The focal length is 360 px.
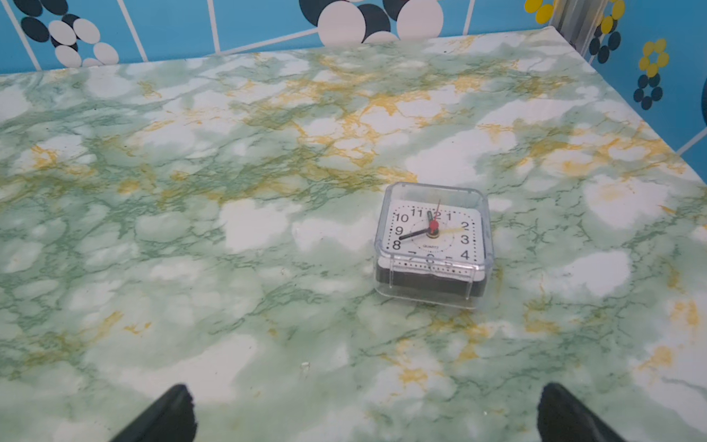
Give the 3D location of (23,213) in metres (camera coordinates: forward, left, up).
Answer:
(0.244, 0.228, 0.006)

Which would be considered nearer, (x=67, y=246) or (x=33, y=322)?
(x=33, y=322)

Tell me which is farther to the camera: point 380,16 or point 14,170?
point 380,16

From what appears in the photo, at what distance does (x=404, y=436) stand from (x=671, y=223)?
206 millimetres

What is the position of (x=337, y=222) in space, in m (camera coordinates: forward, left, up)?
(0.232, 0.010, 0.000)

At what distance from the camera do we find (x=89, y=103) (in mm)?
324

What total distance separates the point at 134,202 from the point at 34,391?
11.4cm

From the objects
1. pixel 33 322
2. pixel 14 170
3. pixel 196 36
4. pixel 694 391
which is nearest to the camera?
pixel 694 391

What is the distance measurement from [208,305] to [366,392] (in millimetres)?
96

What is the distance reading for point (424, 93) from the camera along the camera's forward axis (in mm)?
318

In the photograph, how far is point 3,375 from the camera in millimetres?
179

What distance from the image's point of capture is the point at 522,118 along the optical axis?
293 millimetres

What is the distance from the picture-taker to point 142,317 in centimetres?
19.5

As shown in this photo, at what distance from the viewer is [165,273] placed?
212 millimetres

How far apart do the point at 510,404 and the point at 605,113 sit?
248 mm

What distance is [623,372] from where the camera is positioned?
6.80 inches

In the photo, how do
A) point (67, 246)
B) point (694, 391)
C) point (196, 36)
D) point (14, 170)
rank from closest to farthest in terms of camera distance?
point (694, 391)
point (67, 246)
point (14, 170)
point (196, 36)

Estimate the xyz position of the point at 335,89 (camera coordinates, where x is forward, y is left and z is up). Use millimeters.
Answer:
(326, 16, 116)

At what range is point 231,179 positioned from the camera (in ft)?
0.848

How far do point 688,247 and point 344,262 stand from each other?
203mm

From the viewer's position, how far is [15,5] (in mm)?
354

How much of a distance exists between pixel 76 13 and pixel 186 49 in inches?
4.31

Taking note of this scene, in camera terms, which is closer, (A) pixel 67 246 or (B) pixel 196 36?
(A) pixel 67 246
